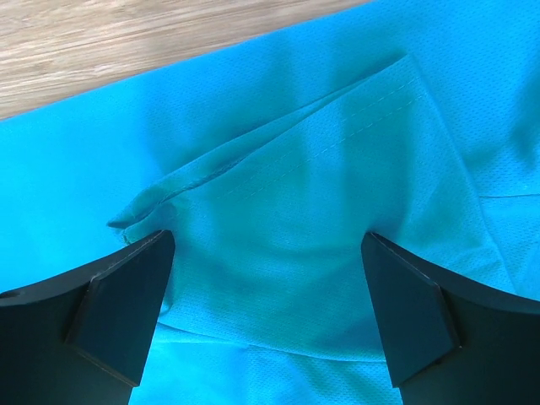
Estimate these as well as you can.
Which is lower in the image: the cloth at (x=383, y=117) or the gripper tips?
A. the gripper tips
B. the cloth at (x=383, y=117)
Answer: A
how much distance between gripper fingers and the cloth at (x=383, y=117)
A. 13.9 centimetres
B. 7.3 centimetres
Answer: B
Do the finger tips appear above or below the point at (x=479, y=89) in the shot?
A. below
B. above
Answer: A
